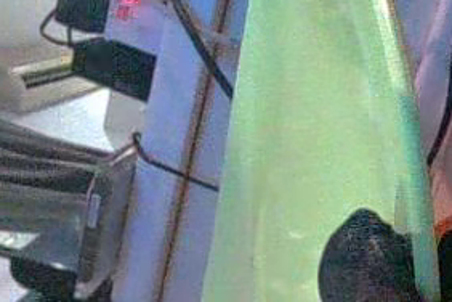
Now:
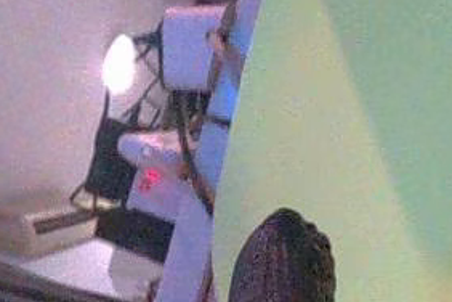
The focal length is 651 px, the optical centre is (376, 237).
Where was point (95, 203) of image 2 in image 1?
[69, 35]
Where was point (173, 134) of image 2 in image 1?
out of view
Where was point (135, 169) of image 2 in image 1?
out of view
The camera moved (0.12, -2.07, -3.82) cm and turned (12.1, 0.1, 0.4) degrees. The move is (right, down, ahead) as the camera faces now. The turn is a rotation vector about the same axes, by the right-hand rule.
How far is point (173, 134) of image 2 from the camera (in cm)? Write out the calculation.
Match in image 1: out of view, so can't triangulate
Depth ~ 56.8 cm
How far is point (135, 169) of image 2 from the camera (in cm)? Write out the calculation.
Match in image 1: out of view, so can't triangulate
Depth ~ 58.6 cm
